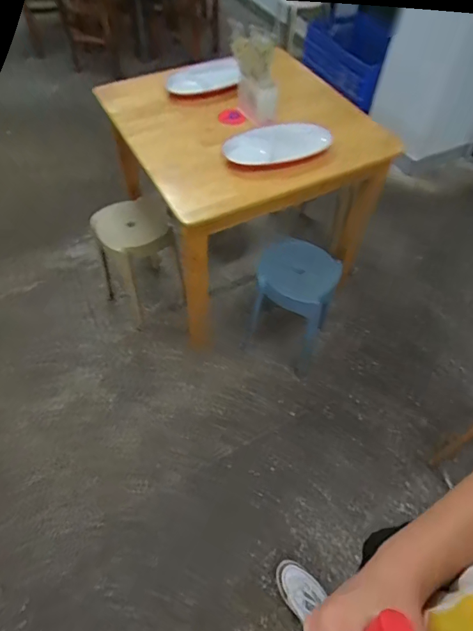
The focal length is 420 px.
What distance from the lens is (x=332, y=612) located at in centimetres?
30.8

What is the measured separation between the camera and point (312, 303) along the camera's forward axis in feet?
4.500

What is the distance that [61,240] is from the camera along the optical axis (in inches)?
73.81

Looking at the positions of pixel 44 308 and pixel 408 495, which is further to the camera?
pixel 44 308

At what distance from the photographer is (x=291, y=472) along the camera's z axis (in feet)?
4.648

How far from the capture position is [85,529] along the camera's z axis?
129.1 centimetres

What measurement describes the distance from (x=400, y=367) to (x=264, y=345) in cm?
56.2

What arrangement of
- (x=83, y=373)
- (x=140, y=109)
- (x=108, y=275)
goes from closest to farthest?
(x=140, y=109) → (x=83, y=373) → (x=108, y=275)

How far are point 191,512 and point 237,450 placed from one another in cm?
24.8

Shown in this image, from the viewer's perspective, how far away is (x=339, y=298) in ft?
5.543

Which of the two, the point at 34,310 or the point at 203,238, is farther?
the point at 34,310

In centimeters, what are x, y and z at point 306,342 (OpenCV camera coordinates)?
(27.7, 10.5, 165.9)

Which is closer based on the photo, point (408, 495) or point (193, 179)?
point (193, 179)

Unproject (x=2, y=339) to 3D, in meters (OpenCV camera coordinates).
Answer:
(-0.954, 0.098, 1.709)

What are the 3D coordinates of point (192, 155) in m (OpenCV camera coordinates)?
(-0.128, -0.468, 1.226)

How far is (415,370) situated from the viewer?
1.703 m

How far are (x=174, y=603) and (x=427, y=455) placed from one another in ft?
3.045

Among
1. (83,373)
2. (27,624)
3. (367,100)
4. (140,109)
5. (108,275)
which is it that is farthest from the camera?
(367,100)

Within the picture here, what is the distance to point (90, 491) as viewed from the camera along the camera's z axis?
1356 mm

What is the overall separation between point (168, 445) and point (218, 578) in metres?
0.429

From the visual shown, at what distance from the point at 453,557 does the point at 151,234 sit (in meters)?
1.377

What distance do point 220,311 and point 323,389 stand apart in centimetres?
50.5

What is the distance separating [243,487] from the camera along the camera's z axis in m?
1.380
